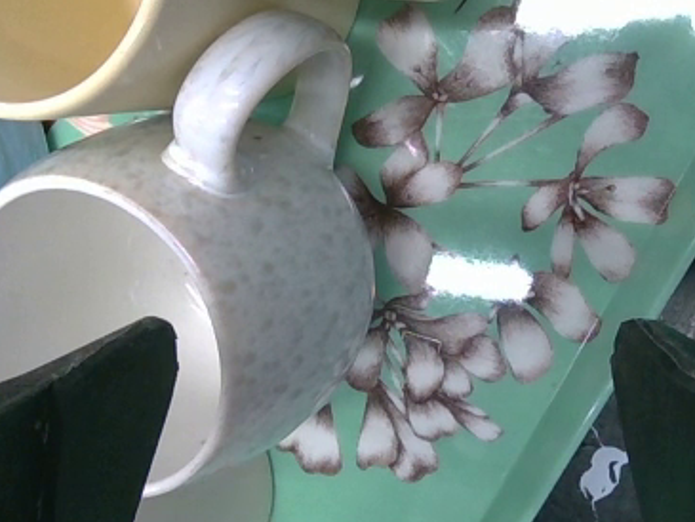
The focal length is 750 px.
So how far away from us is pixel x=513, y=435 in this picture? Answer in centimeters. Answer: Approx. 23.9cm.
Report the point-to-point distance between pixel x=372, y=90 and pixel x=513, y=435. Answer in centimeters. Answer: Approx. 11.8cm.
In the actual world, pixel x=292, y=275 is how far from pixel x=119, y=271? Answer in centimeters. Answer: Approx. 7.5cm.
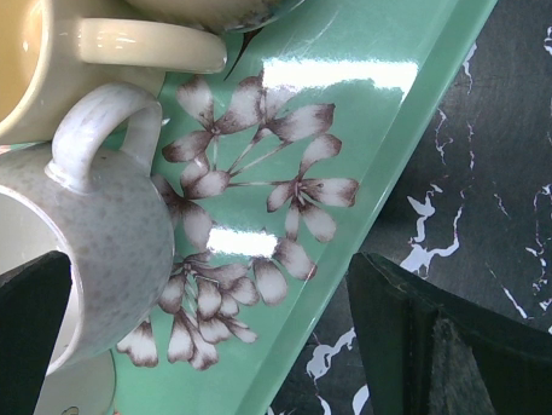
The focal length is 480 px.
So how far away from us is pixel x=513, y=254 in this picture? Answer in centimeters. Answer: Approx. 22.6cm.
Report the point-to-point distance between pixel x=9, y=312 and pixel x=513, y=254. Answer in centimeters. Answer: Approx. 20.9cm.
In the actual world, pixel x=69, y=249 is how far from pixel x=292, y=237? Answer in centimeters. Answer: Approx. 11.2cm.
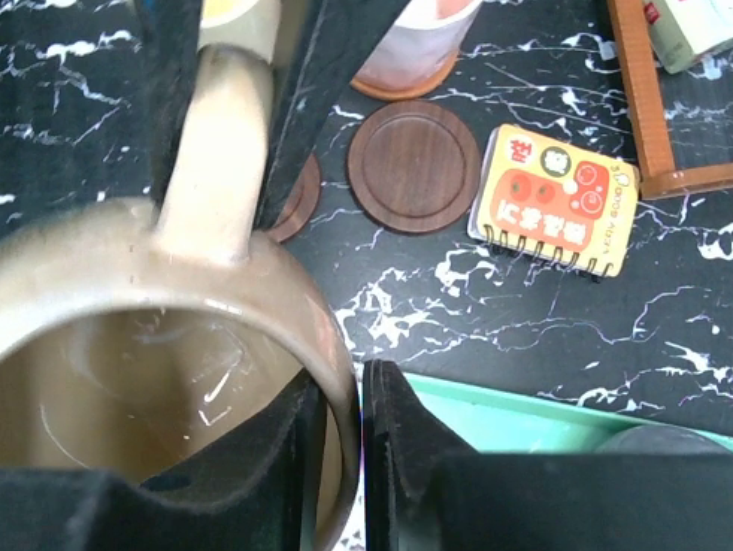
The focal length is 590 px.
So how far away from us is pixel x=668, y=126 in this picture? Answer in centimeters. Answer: Approx. 41.5cm.
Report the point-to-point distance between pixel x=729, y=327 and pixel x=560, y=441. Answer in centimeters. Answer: Approx. 14.9cm.
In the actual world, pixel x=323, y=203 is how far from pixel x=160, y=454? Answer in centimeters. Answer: Approx. 24.5cm.
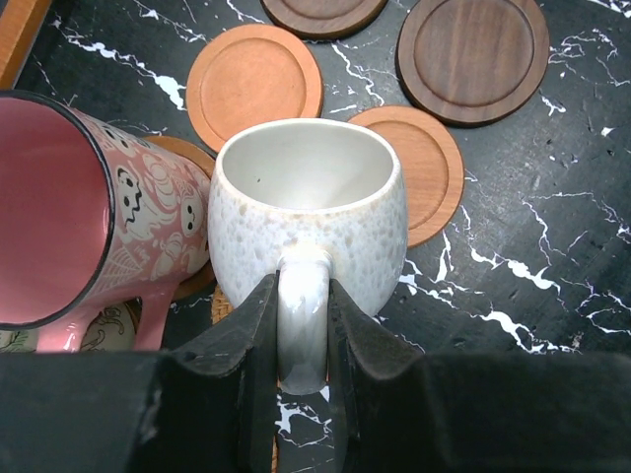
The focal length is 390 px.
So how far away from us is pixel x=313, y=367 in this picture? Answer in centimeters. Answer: Approx. 12.0cm.
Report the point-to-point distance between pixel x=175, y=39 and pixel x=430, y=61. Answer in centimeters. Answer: Approx. 16.9cm.
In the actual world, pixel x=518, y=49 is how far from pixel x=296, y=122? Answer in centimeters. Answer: Approx. 14.8cm.
